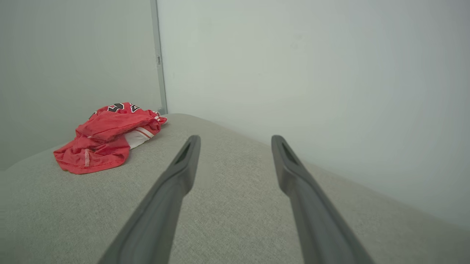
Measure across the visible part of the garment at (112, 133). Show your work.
Real span: about 21.1 cm
Edges: (69, 171), (141, 109)
Apparent span = sqrt((141 - 69)^2 + (171 - 109)^2) = 95 px
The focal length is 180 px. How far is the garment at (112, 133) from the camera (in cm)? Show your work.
Depth = focal length * real span / apparent span = 180 * 21.1 / 95 = 40.0 cm
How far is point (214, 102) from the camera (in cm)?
79.5
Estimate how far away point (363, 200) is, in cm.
32.3
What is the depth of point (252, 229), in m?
0.249
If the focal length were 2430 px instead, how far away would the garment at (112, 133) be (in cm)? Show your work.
Depth = focal length * real span / apparent span = 2430 * 21.1 / 95 = 539.7 cm
